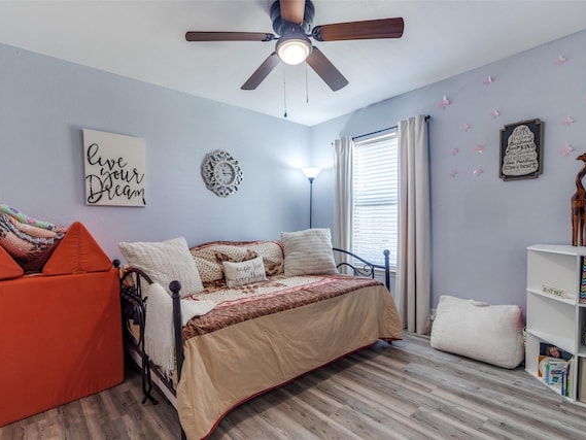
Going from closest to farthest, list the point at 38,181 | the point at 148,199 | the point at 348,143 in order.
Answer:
the point at 38,181
the point at 148,199
the point at 348,143

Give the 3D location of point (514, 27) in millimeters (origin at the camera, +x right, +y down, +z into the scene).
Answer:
(1474, -1283, 2025)

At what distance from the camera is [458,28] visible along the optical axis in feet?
6.61

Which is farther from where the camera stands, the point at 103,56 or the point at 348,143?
the point at 348,143

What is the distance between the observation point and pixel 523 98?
2358 mm

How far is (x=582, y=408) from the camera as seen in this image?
178 centimetres

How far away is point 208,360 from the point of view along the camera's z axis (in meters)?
1.62

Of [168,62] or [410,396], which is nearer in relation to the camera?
[410,396]

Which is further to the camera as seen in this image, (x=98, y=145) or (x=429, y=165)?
(x=429, y=165)

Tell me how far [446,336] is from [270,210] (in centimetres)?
220

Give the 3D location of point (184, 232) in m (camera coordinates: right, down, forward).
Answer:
(-1.05, 0.12, 2.95)

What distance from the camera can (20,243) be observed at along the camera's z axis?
178 cm

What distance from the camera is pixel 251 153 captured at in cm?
347

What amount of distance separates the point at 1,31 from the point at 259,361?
2.67 metres

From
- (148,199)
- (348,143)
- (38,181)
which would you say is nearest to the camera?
(38,181)

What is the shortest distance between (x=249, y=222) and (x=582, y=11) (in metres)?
3.07

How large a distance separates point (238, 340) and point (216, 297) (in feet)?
1.75

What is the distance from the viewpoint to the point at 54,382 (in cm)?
184

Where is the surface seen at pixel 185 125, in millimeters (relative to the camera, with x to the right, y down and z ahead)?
(-1038, -919, 2953)

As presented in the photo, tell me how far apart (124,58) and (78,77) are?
409 millimetres

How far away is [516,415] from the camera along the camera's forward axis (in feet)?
5.66

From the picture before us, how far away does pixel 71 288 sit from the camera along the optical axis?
1.90 m

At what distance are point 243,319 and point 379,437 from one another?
940 millimetres
